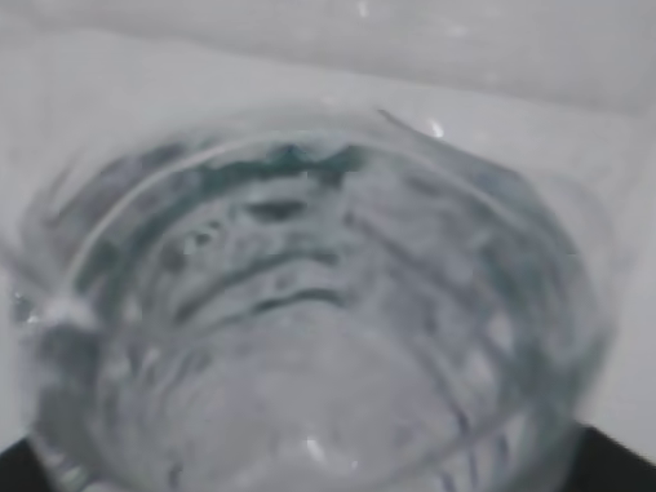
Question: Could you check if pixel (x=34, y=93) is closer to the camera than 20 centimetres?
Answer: Nope.

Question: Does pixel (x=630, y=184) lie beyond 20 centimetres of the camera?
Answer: Yep.

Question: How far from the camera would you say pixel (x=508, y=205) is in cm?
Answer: ~31.2 centimetres.

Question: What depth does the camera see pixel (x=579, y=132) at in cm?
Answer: ~37.7 centimetres.

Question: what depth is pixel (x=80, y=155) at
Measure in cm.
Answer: ~31.8 centimetres.

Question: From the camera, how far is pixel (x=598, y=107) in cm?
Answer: ~41.1 centimetres.

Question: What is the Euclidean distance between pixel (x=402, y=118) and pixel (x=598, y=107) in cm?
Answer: ~13.6 centimetres.

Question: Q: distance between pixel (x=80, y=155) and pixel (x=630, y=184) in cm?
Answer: ~28.4 centimetres.

